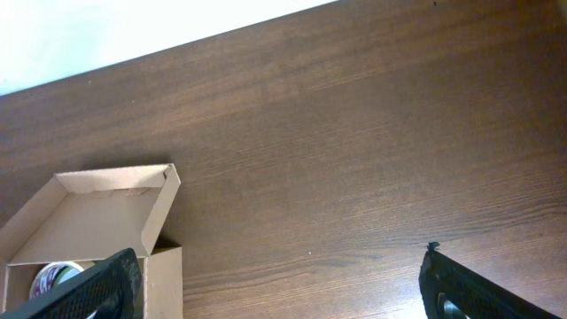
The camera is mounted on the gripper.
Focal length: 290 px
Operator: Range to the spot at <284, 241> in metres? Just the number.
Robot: 0.436
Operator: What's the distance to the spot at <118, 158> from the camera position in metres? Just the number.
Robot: 0.485
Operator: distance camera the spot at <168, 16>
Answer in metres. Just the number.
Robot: 0.441
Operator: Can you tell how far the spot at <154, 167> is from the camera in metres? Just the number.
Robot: 0.434
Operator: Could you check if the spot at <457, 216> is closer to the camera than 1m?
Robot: Yes.
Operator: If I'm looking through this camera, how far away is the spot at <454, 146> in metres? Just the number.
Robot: 0.435
